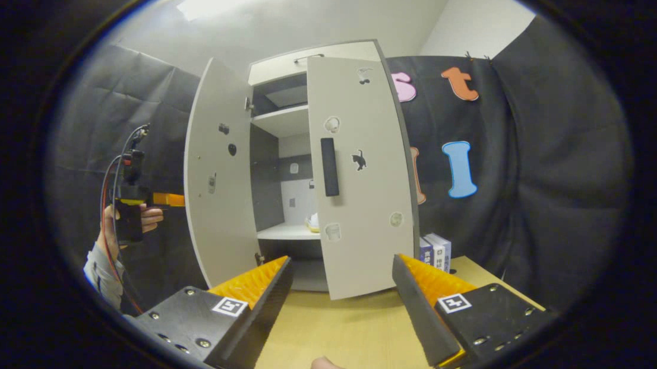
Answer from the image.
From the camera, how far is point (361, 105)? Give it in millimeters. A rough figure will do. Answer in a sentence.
Point (361, 105) has a depth from the camera of 466 millimeters.
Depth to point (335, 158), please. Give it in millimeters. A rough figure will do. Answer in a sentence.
Looking through the camera, point (335, 158) is about 439 millimeters away.
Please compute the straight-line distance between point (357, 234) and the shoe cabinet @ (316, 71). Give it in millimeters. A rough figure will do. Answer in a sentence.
Point (357, 234) and the shoe cabinet @ (316, 71) sit about 501 millimeters from each other.
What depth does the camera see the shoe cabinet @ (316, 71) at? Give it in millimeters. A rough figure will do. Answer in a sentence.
Along the camera's viewing axis, the shoe cabinet @ (316, 71) is 435 millimeters out.
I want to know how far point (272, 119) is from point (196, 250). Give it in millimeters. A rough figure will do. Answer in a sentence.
The distance of point (272, 119) from point (196, 250) is about 550 millimeters.
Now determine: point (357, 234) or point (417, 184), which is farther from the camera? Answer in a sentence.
Looking at point (357, 234) and point (417, 184), the one further back is point (417, 184).
